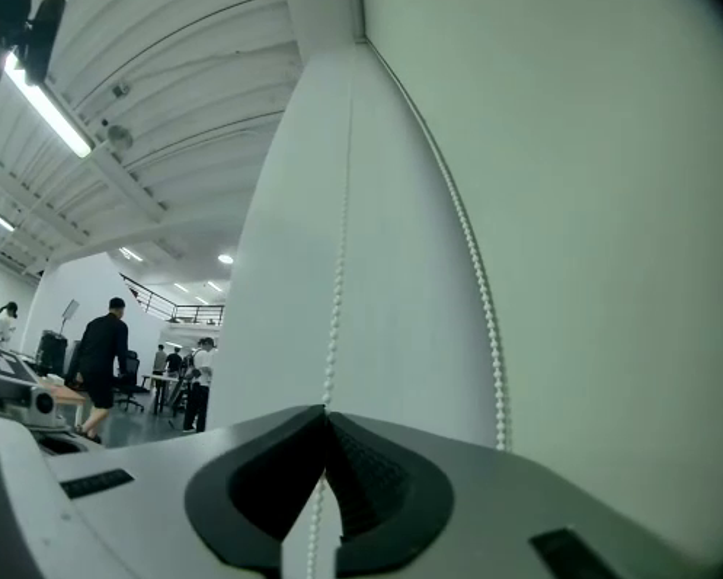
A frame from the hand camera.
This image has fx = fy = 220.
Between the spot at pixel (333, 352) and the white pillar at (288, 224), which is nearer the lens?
spot at pixel (333, 352)
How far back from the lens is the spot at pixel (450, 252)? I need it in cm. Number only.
18.6
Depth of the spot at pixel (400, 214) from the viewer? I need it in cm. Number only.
21.0
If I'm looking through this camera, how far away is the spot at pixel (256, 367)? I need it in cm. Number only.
16.3
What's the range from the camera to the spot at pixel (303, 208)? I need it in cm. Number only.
22.9
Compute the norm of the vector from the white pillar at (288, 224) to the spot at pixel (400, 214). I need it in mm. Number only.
115
